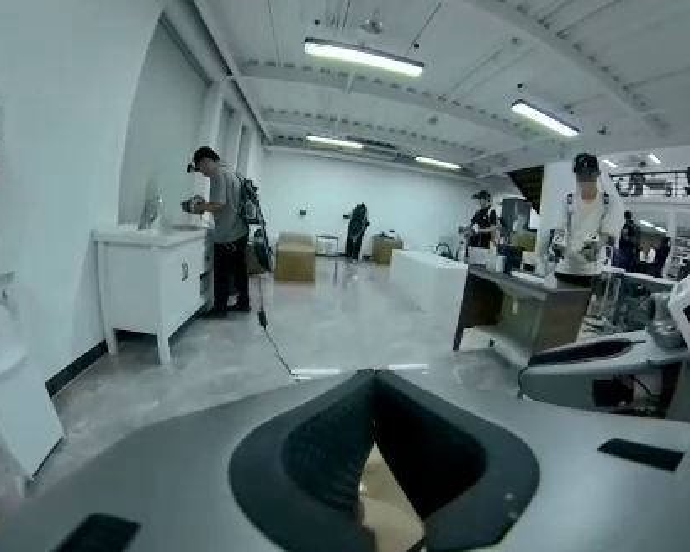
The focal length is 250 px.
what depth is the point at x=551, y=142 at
341.3 centimeters.
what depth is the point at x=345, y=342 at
217.6 centimeters.
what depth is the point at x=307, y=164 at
501.1 centimeters.
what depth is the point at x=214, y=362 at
163.2 centimeters.
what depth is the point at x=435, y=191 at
519.5 centimeters.
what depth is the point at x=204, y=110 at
268.8 centimeters.
